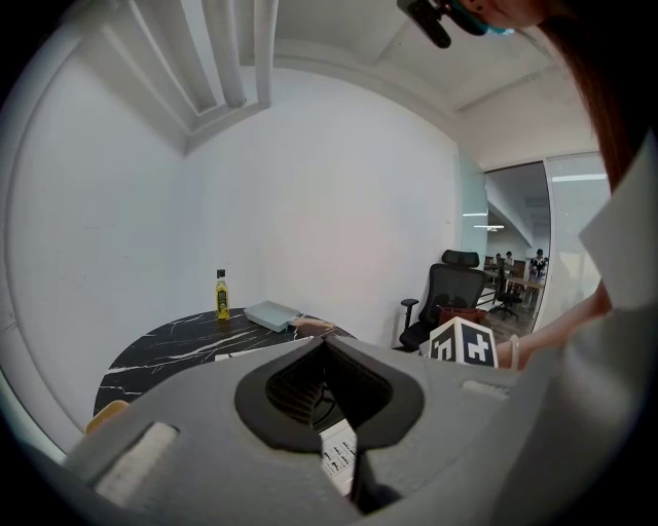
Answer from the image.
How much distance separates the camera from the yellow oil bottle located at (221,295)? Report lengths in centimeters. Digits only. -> 56
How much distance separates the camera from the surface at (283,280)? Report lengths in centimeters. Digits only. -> 101
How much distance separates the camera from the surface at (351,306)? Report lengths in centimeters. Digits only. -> 118
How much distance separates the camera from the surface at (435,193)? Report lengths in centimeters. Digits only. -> 130
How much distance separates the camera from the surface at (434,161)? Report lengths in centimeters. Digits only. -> 127
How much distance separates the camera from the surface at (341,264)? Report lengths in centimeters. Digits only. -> 111
